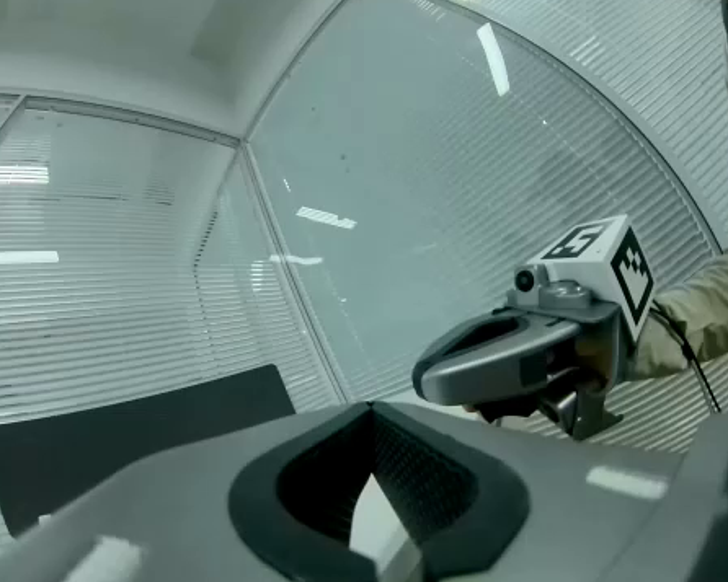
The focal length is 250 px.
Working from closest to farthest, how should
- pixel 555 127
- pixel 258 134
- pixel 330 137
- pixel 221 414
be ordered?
pixel 555 127, pixel 221 414, pixel 330 137, pixel 258 134

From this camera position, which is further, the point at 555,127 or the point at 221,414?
the point at 221,414

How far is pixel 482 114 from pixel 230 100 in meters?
1.295

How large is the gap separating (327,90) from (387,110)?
11.96 inches

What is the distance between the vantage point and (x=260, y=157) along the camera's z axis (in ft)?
3.203

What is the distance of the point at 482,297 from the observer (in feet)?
1.728

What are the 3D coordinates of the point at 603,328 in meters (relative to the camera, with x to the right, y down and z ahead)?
(0.134, 0.022, 0.103)

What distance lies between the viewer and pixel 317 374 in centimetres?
81.4

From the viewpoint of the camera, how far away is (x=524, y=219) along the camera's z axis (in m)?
0.454

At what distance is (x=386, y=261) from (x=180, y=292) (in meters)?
0.708

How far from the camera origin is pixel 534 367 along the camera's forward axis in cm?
11.0

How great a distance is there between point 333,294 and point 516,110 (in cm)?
70.6

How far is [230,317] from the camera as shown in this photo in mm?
847

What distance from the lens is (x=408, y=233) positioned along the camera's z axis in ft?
2.025

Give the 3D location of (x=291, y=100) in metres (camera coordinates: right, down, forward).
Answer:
(-0.306, -0.779, 0.843)

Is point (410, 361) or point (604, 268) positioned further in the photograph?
point (410, 361)

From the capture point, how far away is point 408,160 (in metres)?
0.592

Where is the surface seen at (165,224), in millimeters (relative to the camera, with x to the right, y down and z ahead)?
(-753, -250, 784)

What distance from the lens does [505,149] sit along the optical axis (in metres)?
0.454

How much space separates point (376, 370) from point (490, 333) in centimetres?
59.2

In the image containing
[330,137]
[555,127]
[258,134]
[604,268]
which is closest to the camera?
[604,268]

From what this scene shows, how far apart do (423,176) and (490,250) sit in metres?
0.249
